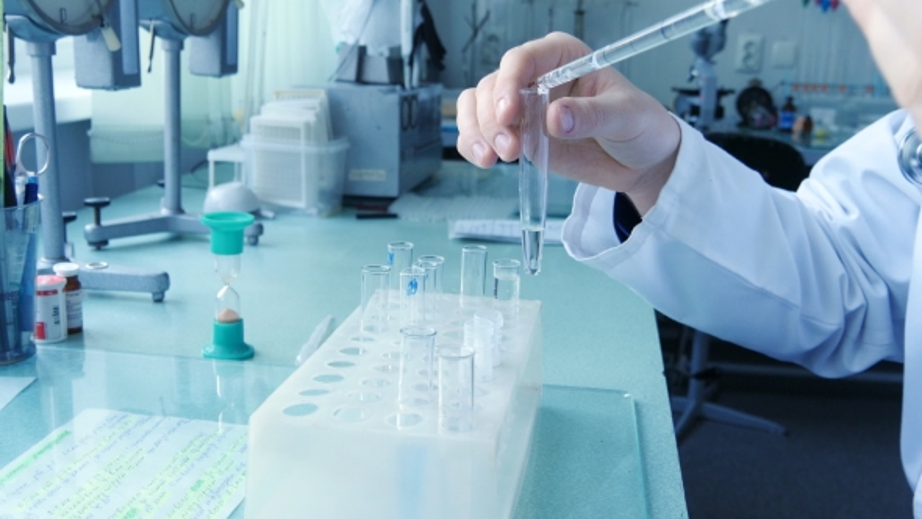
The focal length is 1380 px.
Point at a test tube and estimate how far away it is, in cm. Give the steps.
Position in the image: (533, 177)
Opposite edges: (532, 274), (533, 88)
Size in pixels = √((533 - 532)² + (274 - 88)²) = 186 px
True size ≈ 11.8 cm
Depth = focal length × true size / size in pixels = 1380 × 11.8 / 186 = 87.5 cm
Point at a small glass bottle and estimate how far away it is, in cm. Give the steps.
Position in the image: (72, 296)
Opposite edges: (67, 263), (77, 332)
Size in pixels = √((77 - 67)² + (332 - 263)²) = 70 px
True size ≈ 5.2 cm
Depth = focal length × true size / size in pixels = 1380 × 5.2 / 70 = 102.5 cm
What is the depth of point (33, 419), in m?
0.875
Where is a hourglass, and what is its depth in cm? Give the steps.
Position in the image: (227, 294)
Opposite edges: (227, 213), (228, 358)
Size in pixels = √((228 - 227)² + (358 - 213)²) = 145 px
True size ≈ 10.4 cm
Depth = focal length × true size / size in pixels = 1380 × 10.4 / 145 = 99.0 cm
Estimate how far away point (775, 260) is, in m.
0.984
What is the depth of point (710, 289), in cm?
98.3
